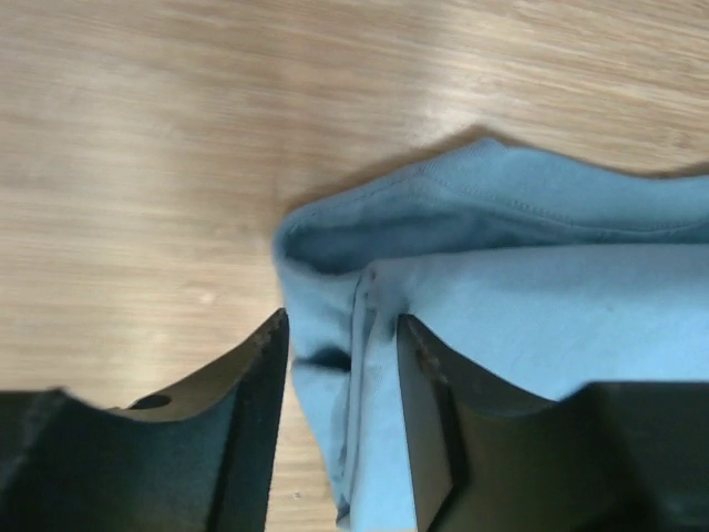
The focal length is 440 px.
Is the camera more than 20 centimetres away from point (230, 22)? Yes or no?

no

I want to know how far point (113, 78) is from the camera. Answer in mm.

122 millimetres

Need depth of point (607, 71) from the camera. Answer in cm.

13.8 centimetres

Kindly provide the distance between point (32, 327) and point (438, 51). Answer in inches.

7.1 inches

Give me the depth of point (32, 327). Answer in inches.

6.7 inches

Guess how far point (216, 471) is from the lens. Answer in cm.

6.7 centimetres

